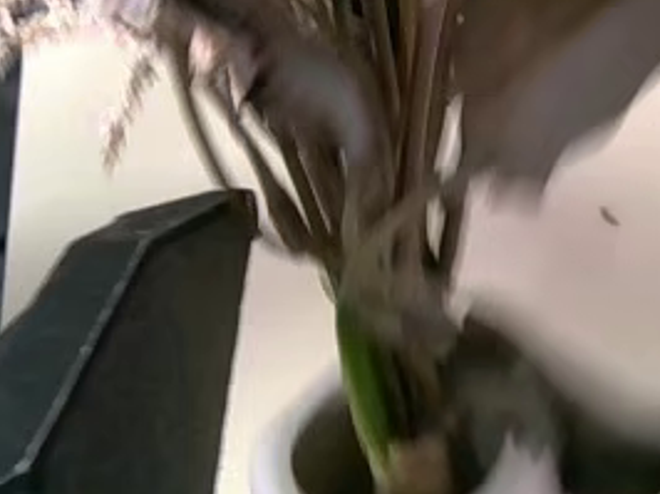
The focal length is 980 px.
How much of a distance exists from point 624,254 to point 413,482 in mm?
244

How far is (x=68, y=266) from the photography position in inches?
3.13

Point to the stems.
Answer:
(385, 177)

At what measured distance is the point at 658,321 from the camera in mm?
333

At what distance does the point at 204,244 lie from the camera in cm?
9.0

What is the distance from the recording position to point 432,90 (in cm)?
11.1

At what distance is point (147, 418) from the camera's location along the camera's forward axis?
76mm

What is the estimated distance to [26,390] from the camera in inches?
2.65

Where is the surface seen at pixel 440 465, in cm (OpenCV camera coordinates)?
(1.6, 3.0, 14.1)

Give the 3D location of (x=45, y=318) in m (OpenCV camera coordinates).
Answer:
(-0.020, 0.005, 0.073)

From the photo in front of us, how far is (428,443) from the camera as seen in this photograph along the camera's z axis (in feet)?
0.465

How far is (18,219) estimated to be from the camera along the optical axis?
46.8 cm
